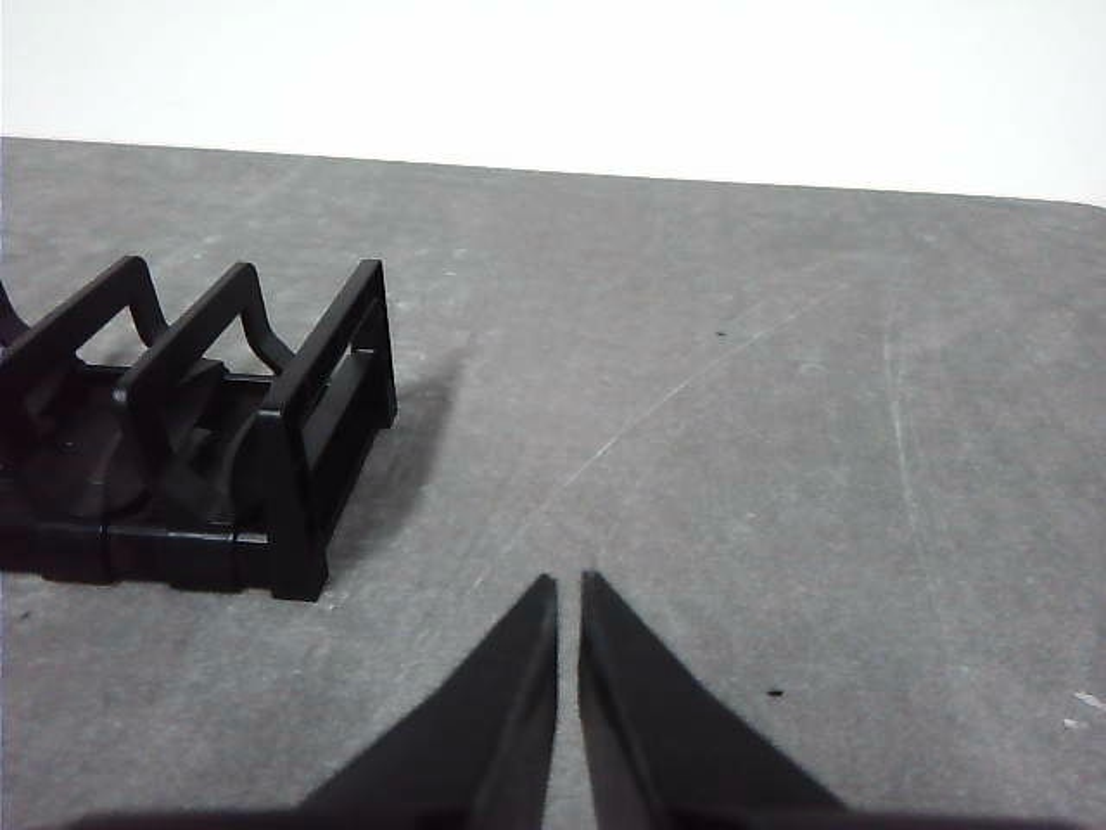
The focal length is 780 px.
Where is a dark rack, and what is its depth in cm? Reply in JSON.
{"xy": [182, 471], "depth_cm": 26.4}
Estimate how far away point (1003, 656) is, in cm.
26.8
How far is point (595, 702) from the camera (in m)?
0.100
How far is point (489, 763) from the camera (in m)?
0.072
